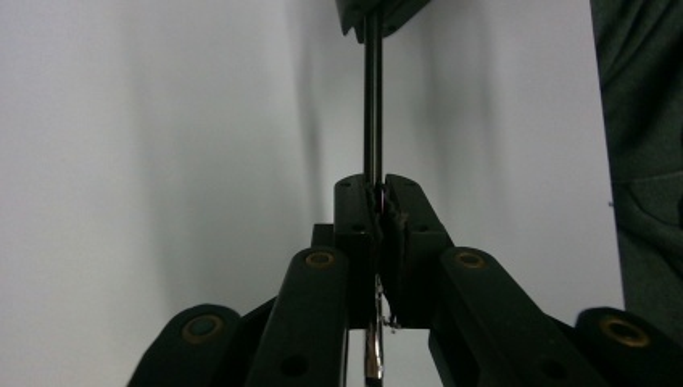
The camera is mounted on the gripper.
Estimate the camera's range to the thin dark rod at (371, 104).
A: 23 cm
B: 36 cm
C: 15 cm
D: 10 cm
D
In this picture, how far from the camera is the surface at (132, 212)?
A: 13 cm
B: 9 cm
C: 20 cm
C
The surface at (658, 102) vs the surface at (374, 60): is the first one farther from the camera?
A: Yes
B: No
A
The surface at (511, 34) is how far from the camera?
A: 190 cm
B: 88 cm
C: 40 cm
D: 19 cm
D
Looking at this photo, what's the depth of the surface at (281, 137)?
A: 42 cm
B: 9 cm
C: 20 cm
C
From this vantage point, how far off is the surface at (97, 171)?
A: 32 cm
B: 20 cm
B
